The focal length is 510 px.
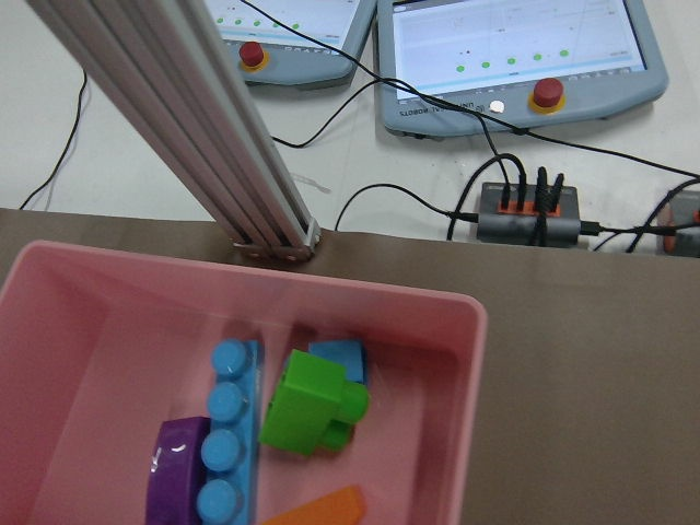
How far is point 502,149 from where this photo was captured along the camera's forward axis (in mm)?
559

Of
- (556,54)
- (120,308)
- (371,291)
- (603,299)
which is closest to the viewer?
(371,291)

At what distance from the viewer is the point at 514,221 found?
48.8cm

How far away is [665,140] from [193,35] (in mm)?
502

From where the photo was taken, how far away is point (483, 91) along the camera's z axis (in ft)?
1.82

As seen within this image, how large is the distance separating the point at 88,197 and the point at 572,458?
0.61 metres

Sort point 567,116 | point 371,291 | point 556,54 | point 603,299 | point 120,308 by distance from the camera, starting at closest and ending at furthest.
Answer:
point 371,291 < point 603,299 < point 120,308 < point 567,116 < point 556,54

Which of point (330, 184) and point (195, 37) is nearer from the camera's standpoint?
point (195, 37)

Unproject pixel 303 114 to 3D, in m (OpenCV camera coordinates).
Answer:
(-0.060, -0.183, 0.631)

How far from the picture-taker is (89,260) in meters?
0.36

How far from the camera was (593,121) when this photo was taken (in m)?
0.55

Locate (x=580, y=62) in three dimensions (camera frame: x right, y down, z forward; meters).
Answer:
(0.248, -0.214, 0.546)

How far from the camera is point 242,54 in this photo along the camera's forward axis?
0.62 meters

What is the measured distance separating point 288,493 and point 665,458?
25.1cm

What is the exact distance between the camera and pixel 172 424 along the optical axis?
1.197 feet

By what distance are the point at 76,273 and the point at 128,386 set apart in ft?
0.32

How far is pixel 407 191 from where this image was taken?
51.8cm

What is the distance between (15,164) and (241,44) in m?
0.35

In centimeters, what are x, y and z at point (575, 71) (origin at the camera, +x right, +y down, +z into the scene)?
(24.1, -20.3, 54.3)

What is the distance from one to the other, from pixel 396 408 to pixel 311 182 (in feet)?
1.01

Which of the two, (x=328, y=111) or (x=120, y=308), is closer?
(x=120, y=308)

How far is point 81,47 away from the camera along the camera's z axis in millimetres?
229

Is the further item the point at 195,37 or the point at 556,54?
the point at 556,54
